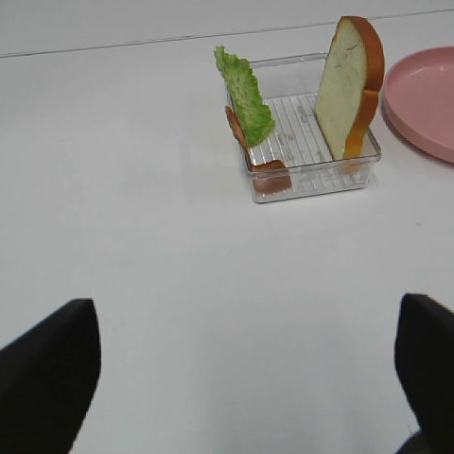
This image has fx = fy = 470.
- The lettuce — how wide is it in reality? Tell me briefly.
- The width across the lettuce works out to 3.0 centimetres.
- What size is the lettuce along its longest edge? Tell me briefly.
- In real life, the lettuce is about 10.1 centimetres long.
